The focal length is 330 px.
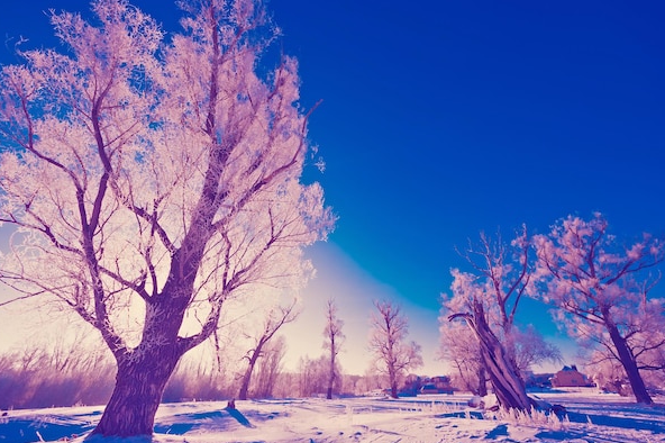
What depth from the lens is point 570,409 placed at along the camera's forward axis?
10.2 m

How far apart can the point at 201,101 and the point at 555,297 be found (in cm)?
1783

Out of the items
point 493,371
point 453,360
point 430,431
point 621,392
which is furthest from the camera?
point 453,360

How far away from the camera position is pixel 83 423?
7228 millimetres

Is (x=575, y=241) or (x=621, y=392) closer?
(x=575, y=241)

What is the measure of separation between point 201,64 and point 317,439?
304 inches

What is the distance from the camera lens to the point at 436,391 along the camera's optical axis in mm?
47330

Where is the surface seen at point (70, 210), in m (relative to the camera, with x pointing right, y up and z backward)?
(-4.63, 0.19, -5.84)

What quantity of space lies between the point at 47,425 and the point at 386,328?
2794 cm

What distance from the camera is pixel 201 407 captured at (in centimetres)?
1205

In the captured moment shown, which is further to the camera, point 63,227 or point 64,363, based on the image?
point 64,363

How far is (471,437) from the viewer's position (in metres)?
4.52

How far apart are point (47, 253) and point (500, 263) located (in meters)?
18.8

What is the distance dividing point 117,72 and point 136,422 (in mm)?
5691

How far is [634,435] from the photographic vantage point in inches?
188

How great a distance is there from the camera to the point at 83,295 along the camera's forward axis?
536cm

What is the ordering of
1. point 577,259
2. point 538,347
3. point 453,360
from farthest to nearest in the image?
point 453,360 → point 538,347 → point 577,259

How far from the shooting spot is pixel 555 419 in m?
5.30

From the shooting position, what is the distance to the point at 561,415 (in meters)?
7.50

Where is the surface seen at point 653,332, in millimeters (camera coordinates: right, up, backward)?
(15195, -5248, -15204)

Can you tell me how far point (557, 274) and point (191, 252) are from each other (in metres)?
17.9

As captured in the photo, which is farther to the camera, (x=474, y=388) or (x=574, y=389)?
(x=574, y=389)

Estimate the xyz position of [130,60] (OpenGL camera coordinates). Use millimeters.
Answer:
(-3498, 2794, -5752)
